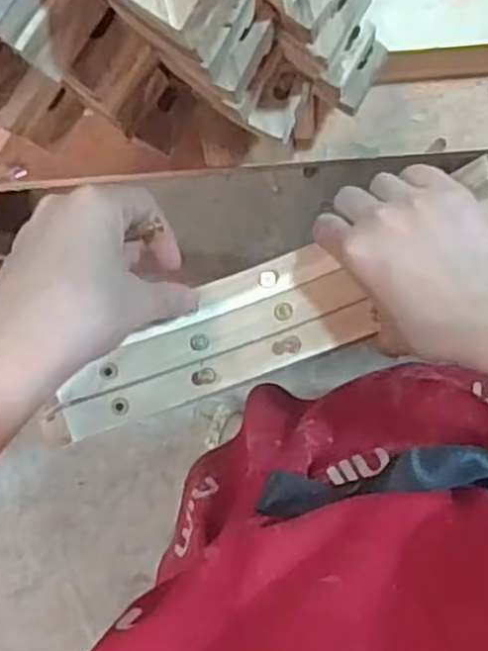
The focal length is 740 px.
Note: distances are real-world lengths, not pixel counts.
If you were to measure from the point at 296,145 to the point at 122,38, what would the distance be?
0.172m

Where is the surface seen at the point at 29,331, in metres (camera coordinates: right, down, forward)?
(-0.083, 0.003, 0.290)

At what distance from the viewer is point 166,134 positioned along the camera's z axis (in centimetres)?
43.4

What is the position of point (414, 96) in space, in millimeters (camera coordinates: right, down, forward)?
(113, -152, 494)

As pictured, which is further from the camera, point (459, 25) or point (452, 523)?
point (459, 25)

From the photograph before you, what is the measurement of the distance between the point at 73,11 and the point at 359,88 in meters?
0.186

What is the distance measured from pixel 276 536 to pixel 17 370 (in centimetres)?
14.6

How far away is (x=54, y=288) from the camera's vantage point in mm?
302

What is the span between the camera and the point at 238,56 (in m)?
0.321

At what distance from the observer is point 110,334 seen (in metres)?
0.316

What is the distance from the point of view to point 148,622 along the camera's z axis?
319 millimetres

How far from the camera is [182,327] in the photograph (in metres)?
0.419

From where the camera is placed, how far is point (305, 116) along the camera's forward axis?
1.634 feet

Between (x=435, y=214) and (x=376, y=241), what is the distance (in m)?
0.030

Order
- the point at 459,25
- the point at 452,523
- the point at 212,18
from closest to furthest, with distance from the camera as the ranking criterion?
the point at 212,18
the point at 452,523
the point at 459,25

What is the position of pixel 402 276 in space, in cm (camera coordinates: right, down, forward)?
(7.5, -2.3, 34.8)

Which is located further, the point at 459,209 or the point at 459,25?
the point at 459,25

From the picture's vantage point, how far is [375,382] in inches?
21.40

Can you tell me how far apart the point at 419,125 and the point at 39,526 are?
1.144 meters

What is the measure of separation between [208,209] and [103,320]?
1.008 meters

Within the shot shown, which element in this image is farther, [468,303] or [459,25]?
[459,25]

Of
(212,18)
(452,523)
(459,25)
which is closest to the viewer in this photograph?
(212,18)

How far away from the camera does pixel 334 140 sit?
50.0cm
